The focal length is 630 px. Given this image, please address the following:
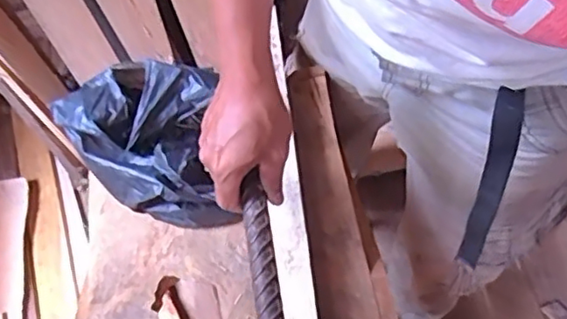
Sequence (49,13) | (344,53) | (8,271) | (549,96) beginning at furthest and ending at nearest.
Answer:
(8,271) > (49,13) > (344,53) > (549,96)

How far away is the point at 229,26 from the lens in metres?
0.494

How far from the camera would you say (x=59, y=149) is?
4.607ft

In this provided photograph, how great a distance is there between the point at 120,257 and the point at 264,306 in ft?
0.759

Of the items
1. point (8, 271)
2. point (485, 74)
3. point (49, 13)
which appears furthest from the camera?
point (8, 271)

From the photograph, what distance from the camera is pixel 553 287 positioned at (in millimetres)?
1257

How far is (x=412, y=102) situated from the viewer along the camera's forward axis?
2.121 ft

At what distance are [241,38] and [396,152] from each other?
86.6 cm

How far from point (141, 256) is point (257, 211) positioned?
0.643 ft

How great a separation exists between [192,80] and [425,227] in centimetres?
33.7

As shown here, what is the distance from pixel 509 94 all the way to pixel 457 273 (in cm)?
37.2

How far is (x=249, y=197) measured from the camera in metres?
0.554

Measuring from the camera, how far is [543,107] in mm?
501

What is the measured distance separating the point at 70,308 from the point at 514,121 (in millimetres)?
1076

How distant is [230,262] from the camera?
2.199 feet

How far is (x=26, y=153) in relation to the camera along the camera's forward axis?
1445 mm

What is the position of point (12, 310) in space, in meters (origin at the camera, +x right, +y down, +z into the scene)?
(-0.543, 0.303, 1.254)

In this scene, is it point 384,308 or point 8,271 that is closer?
point 384,308

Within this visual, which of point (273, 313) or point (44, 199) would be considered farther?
point (44, 199)

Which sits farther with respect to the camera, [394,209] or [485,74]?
[394,209]

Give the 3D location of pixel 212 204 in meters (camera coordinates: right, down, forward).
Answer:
(-0.076, 0.048, 0.663)

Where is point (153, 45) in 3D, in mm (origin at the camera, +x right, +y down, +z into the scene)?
(-269, -236, 1297)

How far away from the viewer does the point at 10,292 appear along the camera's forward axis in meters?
1.280
